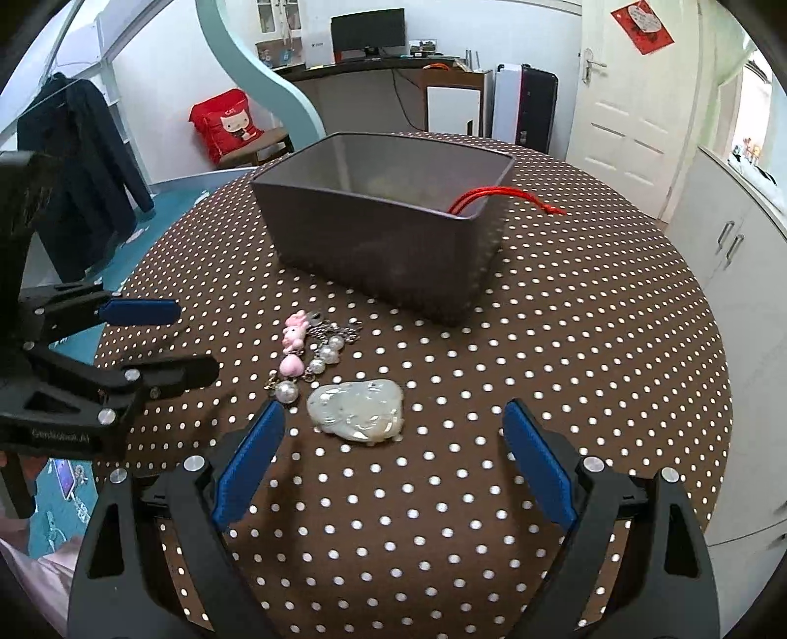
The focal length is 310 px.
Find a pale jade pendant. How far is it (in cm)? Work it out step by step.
Pixel: (357, 411)
Edges: (310, 418), (403, 409)
Size in pixels = sqrt((403 - 310)^2 + (418 - 409)^2) = 93 px
True size ≈ 4.2 cm
Distance from the camera = focal length * true size / size in pixels = 310 * 4.2 / 93 = 14.0 cm
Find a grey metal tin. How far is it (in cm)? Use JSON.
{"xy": [373, 246], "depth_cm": 15.0}
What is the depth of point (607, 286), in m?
0.178
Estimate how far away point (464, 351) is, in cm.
15.6
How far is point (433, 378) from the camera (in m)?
0.148
